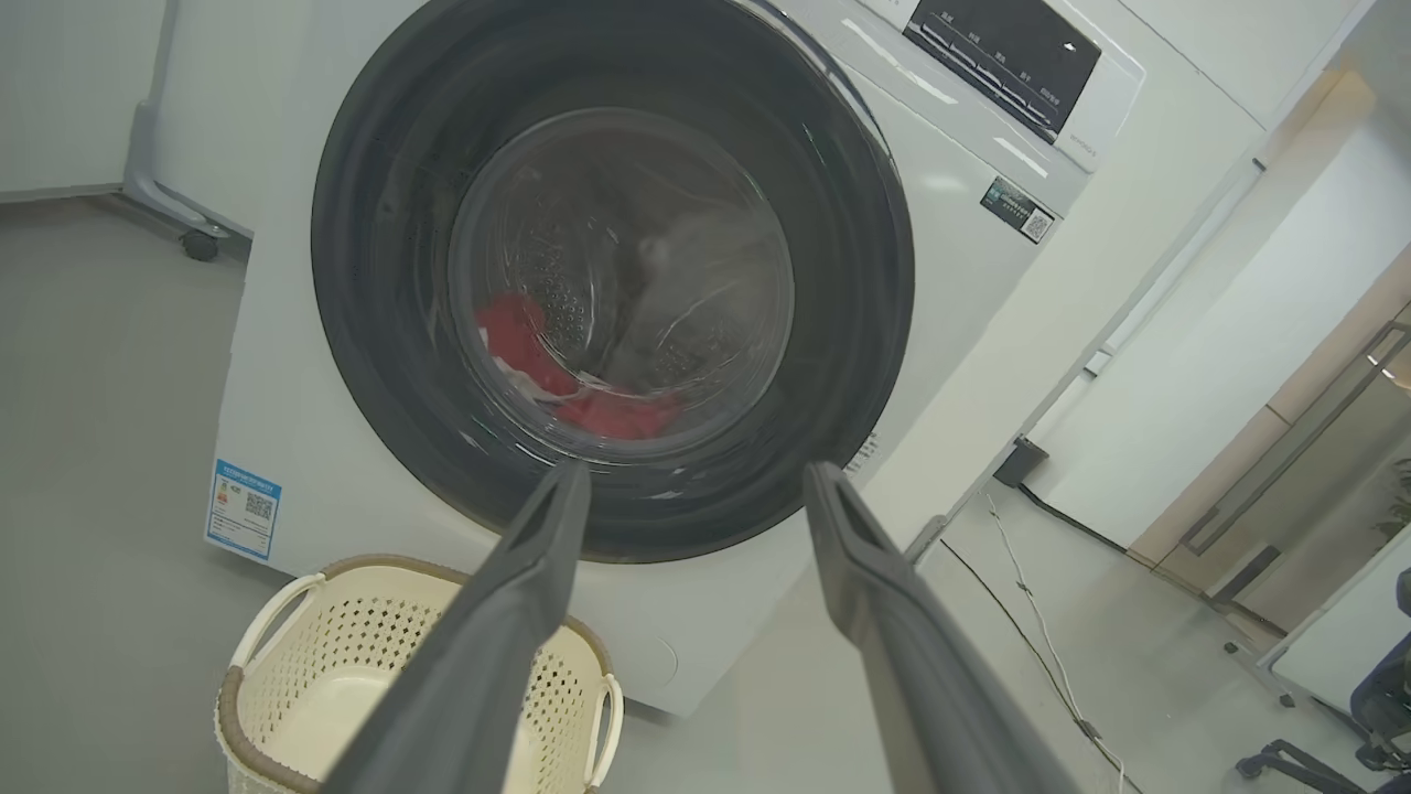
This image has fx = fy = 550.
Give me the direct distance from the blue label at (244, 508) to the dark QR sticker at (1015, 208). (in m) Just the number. 0.717
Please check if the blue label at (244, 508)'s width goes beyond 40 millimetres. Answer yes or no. Yes
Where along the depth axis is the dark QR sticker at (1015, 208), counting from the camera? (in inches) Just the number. 16.2
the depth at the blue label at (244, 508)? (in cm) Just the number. 49.6
